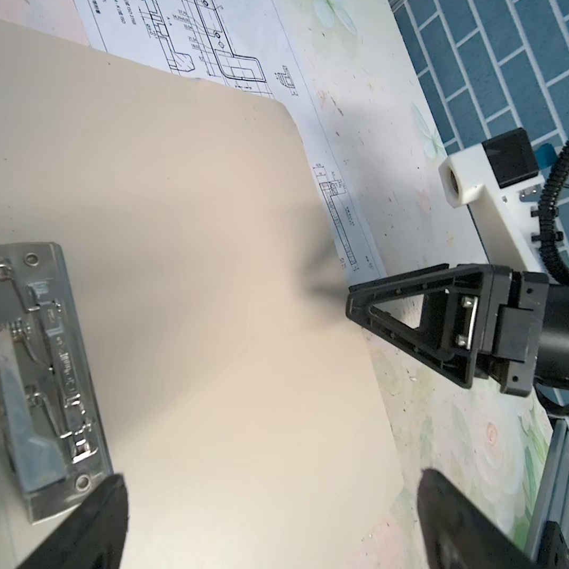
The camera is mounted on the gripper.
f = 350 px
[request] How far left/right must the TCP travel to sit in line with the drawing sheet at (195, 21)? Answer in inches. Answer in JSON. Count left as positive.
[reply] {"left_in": 2.0}
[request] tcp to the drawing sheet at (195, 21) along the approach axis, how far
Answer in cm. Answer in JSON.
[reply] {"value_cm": 24.7}
